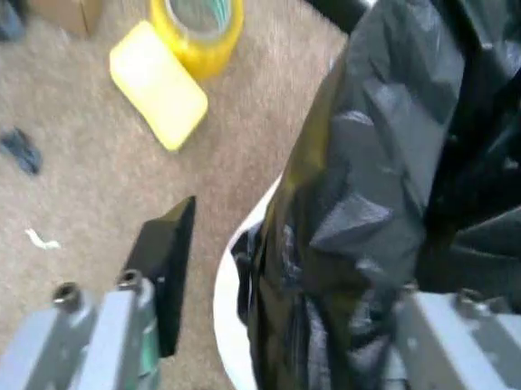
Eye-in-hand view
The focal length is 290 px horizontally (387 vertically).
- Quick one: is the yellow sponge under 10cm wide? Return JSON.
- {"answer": true}
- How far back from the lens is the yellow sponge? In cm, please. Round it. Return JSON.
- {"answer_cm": 35}
